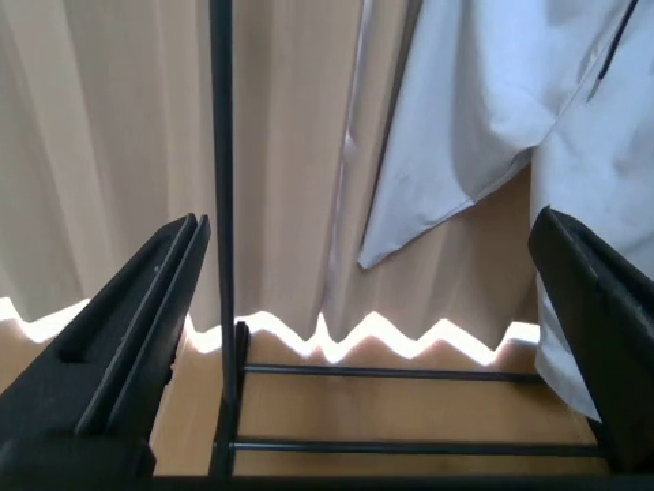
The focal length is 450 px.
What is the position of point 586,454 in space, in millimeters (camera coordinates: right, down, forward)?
(470, 379, 788)

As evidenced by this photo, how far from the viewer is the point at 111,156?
26.49 inches

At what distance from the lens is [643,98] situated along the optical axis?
1.413 feet

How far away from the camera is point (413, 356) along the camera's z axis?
36.36 inches

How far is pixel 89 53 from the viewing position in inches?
22.62

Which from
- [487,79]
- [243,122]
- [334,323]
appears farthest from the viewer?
[334,323]

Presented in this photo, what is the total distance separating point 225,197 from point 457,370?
62.8cm

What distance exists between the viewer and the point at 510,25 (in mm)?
485

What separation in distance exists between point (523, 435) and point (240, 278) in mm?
607

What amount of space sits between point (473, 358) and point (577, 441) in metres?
0.235

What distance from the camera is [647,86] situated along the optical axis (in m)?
0.425

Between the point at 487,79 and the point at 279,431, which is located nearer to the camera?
the point at 487,79

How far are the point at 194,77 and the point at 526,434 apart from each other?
82.4 centimetres

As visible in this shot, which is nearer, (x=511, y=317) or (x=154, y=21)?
(x=154, y=21)

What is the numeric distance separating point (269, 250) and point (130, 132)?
306mm

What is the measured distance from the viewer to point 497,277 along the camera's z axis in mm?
827

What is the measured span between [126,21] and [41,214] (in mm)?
388

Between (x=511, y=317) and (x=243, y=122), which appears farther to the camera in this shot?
(x=511, y=317)

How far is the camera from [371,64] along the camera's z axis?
22.40 inches

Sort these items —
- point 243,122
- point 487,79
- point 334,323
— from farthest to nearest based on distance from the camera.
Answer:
point 334,323, point 243,122, point 487,79

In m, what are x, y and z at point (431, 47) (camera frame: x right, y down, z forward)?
(0.130, -0.249, 0.551)

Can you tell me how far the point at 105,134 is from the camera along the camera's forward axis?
0.647 m

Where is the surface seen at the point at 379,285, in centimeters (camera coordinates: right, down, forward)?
(10.1, 7.6, 85.7)
